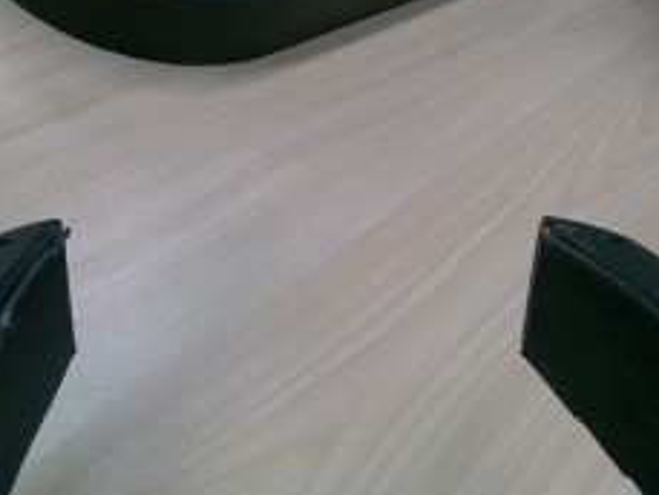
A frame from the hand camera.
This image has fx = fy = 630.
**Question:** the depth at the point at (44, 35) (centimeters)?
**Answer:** 19.1 cm

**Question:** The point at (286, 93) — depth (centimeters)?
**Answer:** 22.3 cm

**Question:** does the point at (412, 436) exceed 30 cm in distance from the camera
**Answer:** No

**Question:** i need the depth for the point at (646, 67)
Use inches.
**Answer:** 13.3 in

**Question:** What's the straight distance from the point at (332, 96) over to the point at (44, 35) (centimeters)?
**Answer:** 10.3 cm

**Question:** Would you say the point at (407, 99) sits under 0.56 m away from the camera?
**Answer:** Yes

